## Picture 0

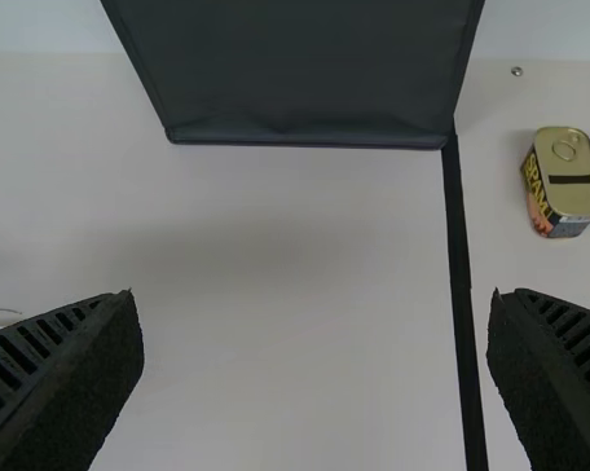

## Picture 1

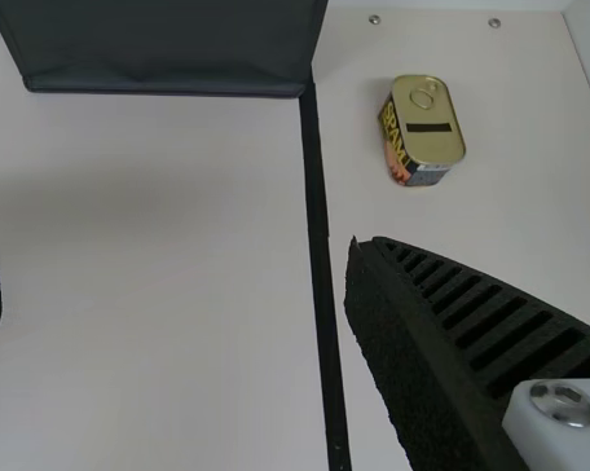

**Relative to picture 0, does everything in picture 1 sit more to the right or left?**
left

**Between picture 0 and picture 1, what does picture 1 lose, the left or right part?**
left

